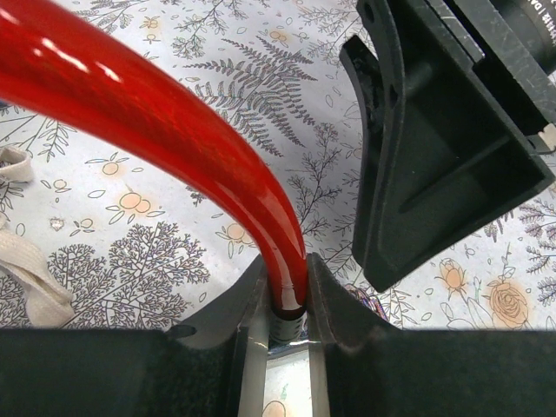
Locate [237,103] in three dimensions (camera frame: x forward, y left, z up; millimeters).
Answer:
(257, 27, 71)

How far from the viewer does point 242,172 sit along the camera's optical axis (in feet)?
0.241

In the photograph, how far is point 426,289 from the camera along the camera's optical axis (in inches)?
8.46

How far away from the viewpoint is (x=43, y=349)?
34 millimetres

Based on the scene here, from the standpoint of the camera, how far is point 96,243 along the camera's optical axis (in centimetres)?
19.3

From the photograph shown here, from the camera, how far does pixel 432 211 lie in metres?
0.149

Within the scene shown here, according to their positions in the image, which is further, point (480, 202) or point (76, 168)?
point (76, 168)

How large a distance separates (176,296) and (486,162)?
152 millimetres

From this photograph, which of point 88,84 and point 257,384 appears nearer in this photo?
point 88,84

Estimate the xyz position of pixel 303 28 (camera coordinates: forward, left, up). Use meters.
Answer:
(0.312, -0.022, 0.151)

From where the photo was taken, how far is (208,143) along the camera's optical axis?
2.59 inches

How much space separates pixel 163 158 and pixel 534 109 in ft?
0.452

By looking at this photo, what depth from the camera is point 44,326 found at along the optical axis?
0.166 metres

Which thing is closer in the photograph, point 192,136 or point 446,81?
point 192,136

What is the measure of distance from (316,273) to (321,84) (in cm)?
20.3

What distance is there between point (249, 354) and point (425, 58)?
12.1cm

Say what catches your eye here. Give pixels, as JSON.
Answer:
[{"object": "red cable", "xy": [186, 122]}]

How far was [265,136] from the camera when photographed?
0.812 feet
